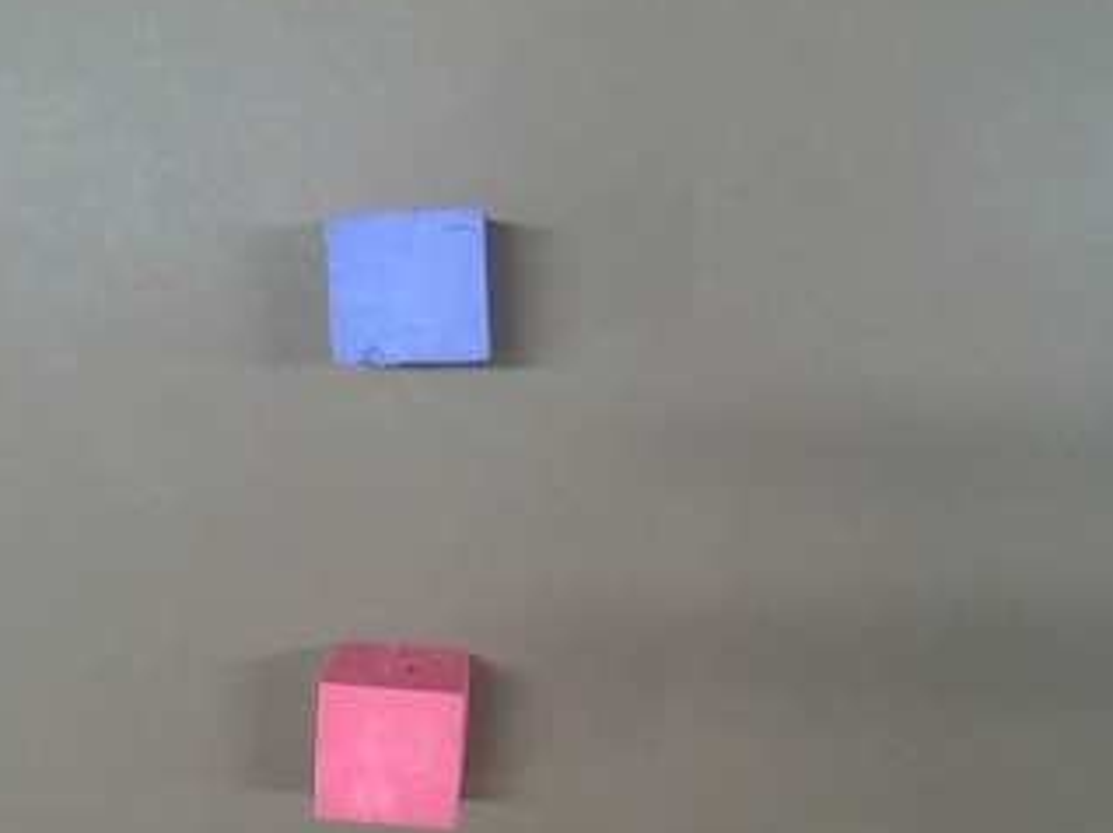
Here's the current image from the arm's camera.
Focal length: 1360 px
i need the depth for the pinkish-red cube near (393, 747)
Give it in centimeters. around 55.6 cm
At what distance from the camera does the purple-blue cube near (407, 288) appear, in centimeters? around 53.0 cm
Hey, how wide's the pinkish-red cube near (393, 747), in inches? around 2.4 in
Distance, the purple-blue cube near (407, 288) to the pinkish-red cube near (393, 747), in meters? around 0.186 m
